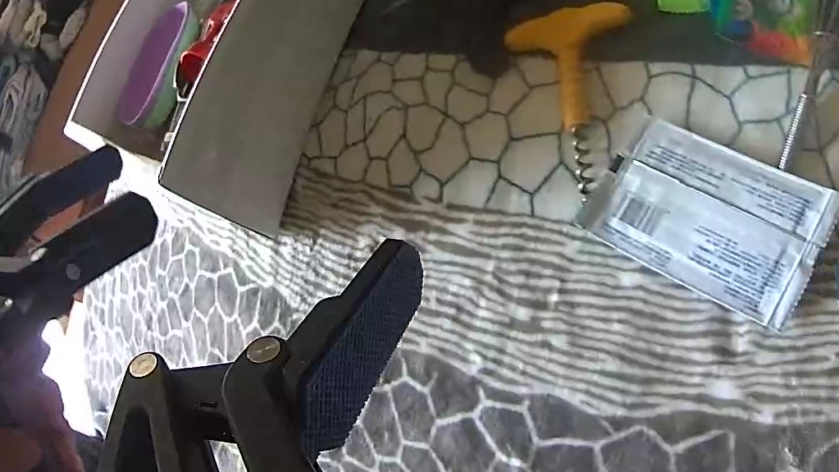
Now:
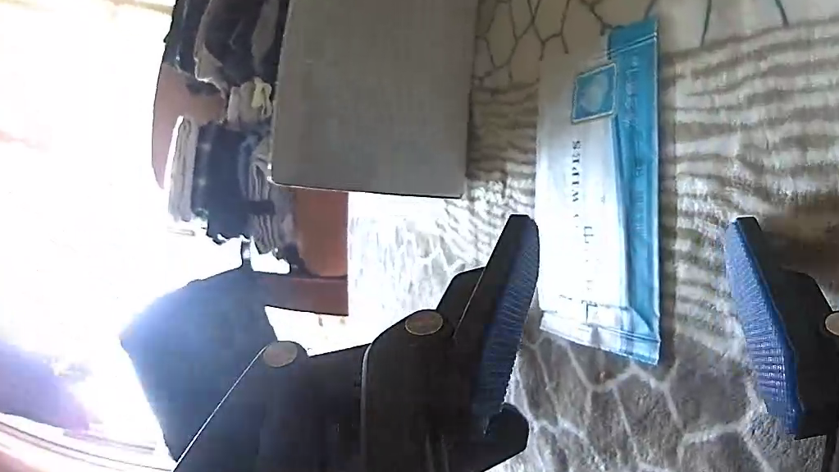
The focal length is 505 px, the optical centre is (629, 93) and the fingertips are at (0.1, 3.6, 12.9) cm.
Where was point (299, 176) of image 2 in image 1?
[172, 184]
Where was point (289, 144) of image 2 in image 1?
[178, 159]
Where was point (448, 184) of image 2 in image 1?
[267, 225]
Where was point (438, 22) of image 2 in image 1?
[293, 105]
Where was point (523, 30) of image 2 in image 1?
[355, 142]
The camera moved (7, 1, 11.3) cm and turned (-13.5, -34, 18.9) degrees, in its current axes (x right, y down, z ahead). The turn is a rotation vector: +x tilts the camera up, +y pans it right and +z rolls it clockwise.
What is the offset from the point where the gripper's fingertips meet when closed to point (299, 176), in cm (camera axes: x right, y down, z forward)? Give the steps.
Same point in image 1: (172, 184)
Lens distortion: too large to triangulate
Depth by eye ≈ 18.8 cm
Right of the camera ≈ -14.7 cm
Down from the camera ≈ 3.7 cm
From the fingertips = (right, down, depth) - fingertips = (-14.7, 3.7, 18.8) - (0.1, 3.6, 12.9) = (-14.8, 0.1, 5.9) cm
Between the fingers? no
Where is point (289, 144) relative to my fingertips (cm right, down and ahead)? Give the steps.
Same point in image 1: (178, 159)
Lens distortion: too large to triangulate
Depth by eye ≈ 18.6 cm
Right of the camera ≈ -15.0 cm
Down from the camera ≈ 2.3 cm
From the fingertips = (right, down, depth) - fingertips = (-15.0, 2.3, 18.6) - (0.1, 3.6, 12.9) = (-15.1, -1.3, 5.7) cm
Between the fingers? no
